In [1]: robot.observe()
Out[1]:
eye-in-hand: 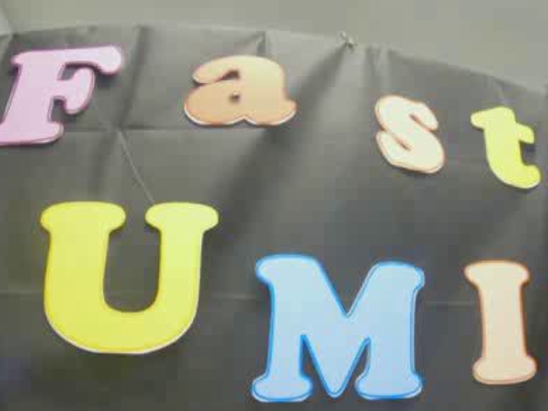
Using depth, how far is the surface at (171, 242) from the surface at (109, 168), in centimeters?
23.8
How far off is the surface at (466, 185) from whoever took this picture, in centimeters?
108.7
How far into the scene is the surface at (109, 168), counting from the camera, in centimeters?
92.1
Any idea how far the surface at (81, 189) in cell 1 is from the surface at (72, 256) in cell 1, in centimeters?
16.8
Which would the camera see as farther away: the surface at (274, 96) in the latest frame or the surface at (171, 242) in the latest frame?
surface at (274, 96) in the latest frame
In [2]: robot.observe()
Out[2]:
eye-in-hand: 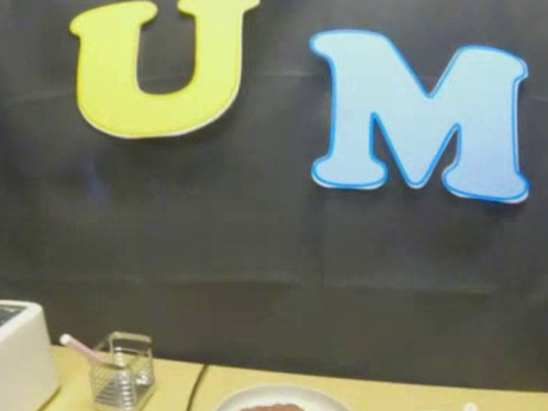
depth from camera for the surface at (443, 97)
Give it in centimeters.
73.3
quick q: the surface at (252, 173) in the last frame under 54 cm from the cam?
no
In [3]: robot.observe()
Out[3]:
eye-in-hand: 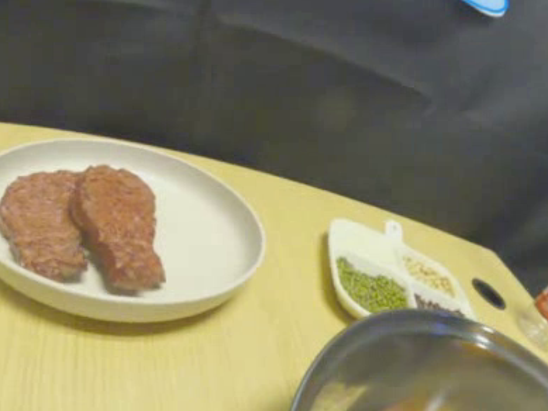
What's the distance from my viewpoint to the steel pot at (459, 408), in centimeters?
23.8
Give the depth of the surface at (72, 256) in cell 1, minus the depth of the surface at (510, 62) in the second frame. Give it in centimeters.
11.4
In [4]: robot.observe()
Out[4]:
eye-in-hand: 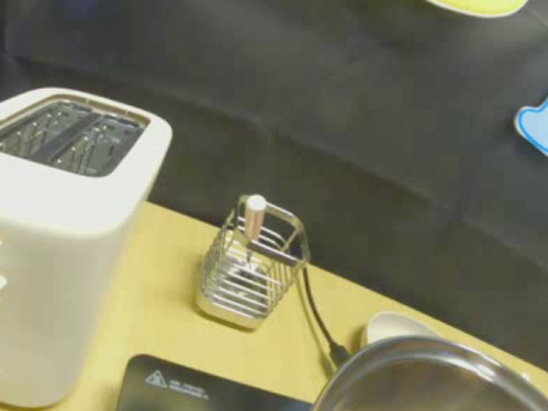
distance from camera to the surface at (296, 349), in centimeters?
44.0
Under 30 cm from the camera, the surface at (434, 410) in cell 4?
yes
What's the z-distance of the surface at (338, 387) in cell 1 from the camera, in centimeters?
83.3
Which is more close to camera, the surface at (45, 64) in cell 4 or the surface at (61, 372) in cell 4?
surface at (61, 372) in cell 4
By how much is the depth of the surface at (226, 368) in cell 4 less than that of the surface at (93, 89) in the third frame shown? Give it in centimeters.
10.3
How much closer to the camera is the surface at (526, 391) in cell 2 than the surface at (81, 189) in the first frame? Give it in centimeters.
18.6
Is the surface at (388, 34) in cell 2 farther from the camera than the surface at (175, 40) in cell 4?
yes
